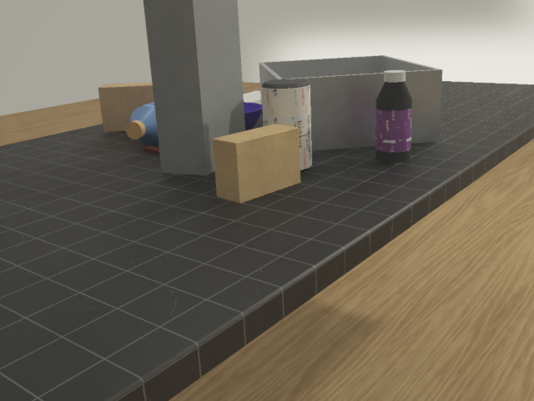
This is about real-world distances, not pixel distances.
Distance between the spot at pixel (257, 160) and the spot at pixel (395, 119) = 23 centimeters
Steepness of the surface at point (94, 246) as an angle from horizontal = 0 deg
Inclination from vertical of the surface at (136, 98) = 0 deg
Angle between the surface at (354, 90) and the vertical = 0 deg
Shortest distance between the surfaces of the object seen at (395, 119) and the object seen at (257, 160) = 15 centimeters
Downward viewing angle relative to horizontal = 18 deg
